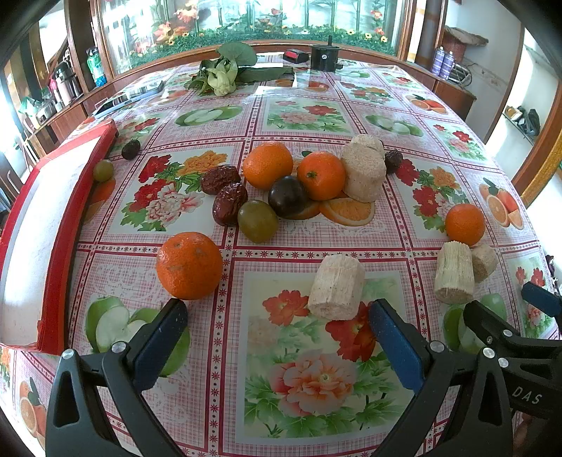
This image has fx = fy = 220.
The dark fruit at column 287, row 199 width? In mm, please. Edge to edge, the dark fruit at column 287, row 199 spans 24 millimeters.
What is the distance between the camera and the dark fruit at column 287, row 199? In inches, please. From where the picture was taken, the dark fruit at column 287, row 199 is about 5.0 inches away.
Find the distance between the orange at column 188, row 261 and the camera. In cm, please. The orange at column 188, row 261 lies at roughly 9.6 centimeters from the camera.
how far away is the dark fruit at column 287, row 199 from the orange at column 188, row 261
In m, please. The Euclidean distance from the orange at column 188, row 261 to the dark fruit at column 287, row 199 measures 0.067 meters.
